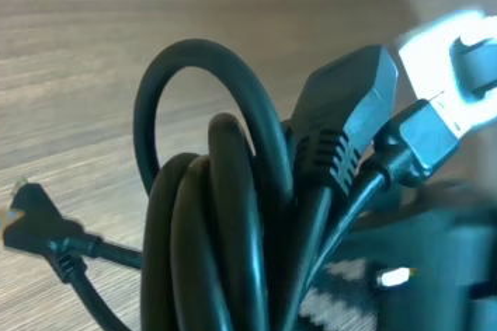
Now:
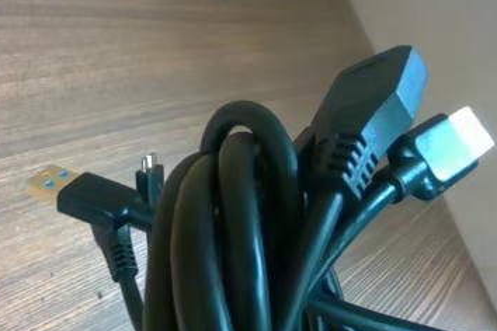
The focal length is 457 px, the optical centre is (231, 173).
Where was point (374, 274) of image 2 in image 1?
hidden
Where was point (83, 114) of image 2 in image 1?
[126, 109]
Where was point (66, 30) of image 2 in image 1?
[107, 25]
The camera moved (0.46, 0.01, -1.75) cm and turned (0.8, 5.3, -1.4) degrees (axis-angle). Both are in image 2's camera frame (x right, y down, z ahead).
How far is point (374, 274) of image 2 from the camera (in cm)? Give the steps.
In image 1: hidden, so can't triangulate
Depth by eye ≈ 63.9 cm
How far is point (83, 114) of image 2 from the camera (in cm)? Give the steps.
In image 1: (126, 109)
Lens distortion: small
Without the rotation = (126, 109) rotated by (-0.8, -5.3, 1.4) degrees = (82, 111)
Shift in y = 111 - 114 = -3 px, too small to triangulate
Depth by eye ≈ 44.0 cm
